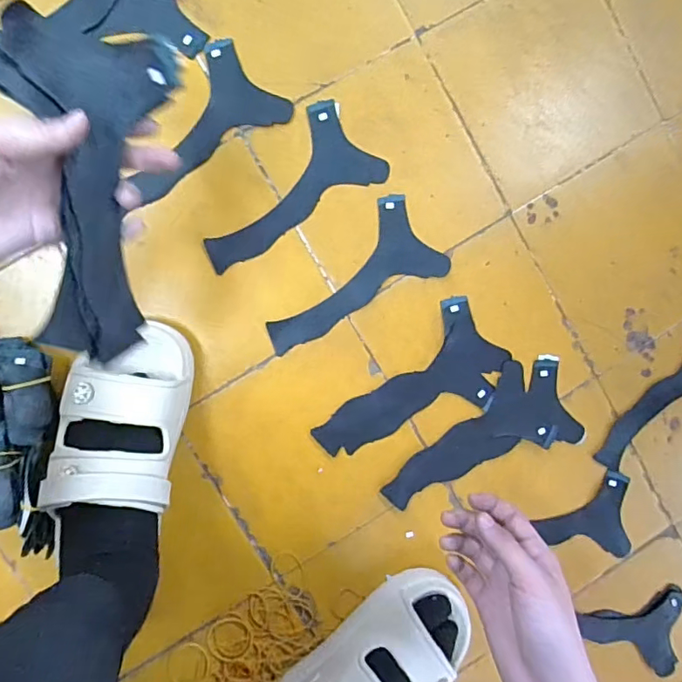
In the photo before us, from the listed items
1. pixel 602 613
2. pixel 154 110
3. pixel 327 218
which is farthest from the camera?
pixel 602 613

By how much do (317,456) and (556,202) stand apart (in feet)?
1.180

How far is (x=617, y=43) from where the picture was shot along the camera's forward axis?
53.8 cm

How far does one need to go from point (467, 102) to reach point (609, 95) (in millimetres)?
152

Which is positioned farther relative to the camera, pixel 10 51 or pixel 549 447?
pixel 549 447

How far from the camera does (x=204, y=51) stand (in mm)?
484

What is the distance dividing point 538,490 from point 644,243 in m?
0.282

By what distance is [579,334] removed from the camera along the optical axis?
55.8cm

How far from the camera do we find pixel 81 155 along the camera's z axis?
308mm

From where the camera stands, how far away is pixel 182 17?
478mm

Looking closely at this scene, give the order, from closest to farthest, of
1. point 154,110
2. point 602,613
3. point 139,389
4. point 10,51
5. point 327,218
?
point 10,51 < point 154,110 < point 139,389 < point 327,218 < point 602,613

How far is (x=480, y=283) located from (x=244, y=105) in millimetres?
290

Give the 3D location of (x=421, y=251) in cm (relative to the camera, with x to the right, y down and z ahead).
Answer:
(8.2, -9.1, 52.9)

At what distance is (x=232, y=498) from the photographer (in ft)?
1.705

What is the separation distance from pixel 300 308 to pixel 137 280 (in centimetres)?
15.6

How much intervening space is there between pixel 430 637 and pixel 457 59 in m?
0.564

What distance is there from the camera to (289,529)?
53.1cm

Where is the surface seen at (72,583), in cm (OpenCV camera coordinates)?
(-18.2, 16.4, 35.3)

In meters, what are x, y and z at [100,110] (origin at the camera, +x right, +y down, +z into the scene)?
(-0.145, -0.139, 0.313)

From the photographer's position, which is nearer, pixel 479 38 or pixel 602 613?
pixel 479 38

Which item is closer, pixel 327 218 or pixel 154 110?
pixel 154 110

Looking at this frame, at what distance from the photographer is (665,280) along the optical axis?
554 mm

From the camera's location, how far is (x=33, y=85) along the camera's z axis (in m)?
0.296
